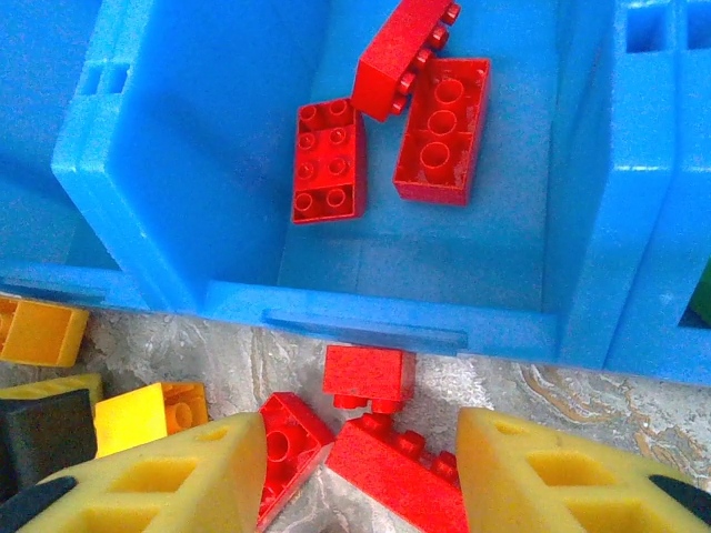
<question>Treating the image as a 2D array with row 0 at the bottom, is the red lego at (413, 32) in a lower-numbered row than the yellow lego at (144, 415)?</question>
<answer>No.</answer>
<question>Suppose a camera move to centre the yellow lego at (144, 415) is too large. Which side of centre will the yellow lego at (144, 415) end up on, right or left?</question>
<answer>Right.</answer>
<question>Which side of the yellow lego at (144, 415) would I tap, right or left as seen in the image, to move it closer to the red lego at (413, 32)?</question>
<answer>Left.</answer>
